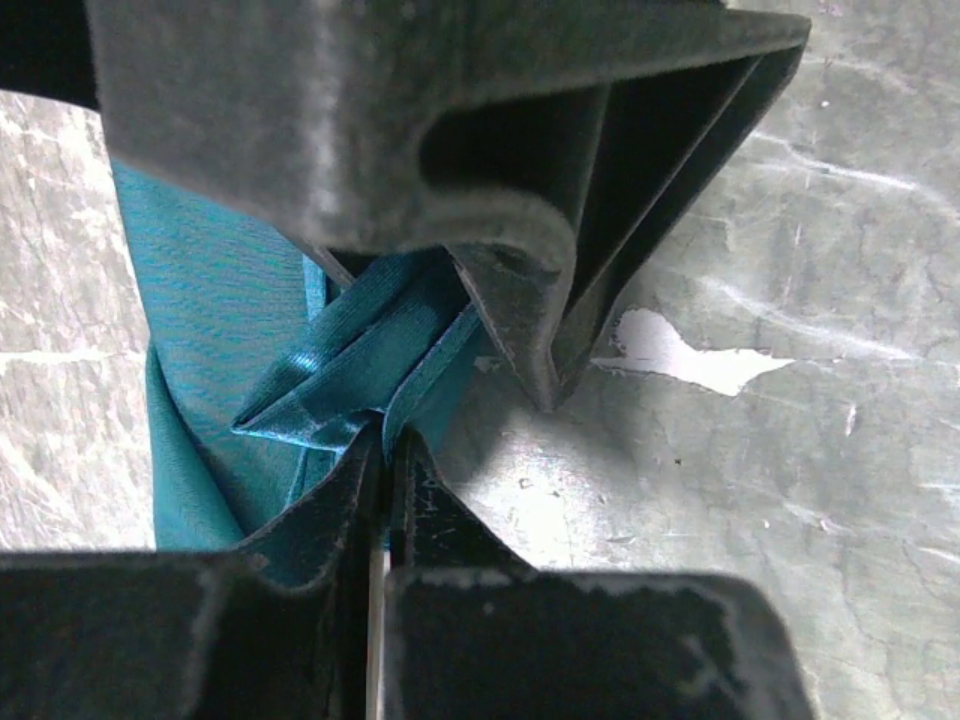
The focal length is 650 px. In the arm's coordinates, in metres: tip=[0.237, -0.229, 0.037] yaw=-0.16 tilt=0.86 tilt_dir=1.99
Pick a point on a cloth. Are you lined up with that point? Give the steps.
Cloth: at (257, 420)
Going straight down, the gripper lands at: (452, 413)
Gap right in the picture ≈ -0.003 m
Gap up in the picture ≈ 0.014 m
Picture right, in the arm's axes = (cos(yaw), sin(yaw)) = (cos(-0.16), sin(-0.16)) = (0.987, -0.159)
Picture up, in the arm's axes = (-sin(yaw), cos(yaw)) = (0.159, 0.987)
Move = gap right × picture right + gap up × picture up = -0.003 × (0.987, -0.159) + 0.014 × (0.159, 0.987) = (-0.001, 0.014) m
New position = tip + move = (0.237, -0.229) + (-0.001, 0.014) = (0.236, -0.215) m
Distance to move = √((-0.001)² + 0.014²) = 0.014 m
Lined up (within 0.02 m)? 0.014 < 0.02, so yes
